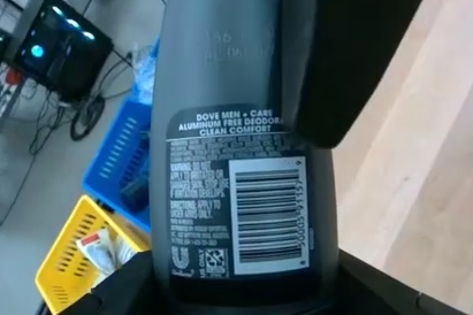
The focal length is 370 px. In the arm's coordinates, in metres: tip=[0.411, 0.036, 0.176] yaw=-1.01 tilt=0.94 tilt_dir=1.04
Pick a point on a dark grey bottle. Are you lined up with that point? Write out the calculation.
Dark grey bottle: pixel (248, 202)
Spot straight below the gripper: (243, 259)
Gap right in the image ≈ 0.019 m
Gap up in the image ≈ 0.001 m
Image right, in the arm's axes = (cos(yaw), sin(yaw)) = (cos(-1.01), sin(-1.01)) = (0.532, -0.847)
Image up, in the arm's axes = (-sin(yaw), cos(yaw)) = (0.847, 0.532)
Move = gap right × image right + gap up × image up = 0.019 × (0.532, -0.847) + 0.001 × (0.847, 0.532) = (0.011, -0.016) m
Target = tip + move = (0.411, 0.036) + (0.011, -0.016) = (0.422, 0.020) m
Distance to move = √(0.011² + (-0.016)²) = 0.019 m
Lined up (within 0.02 m)? 0.019 < 0.02, so yes
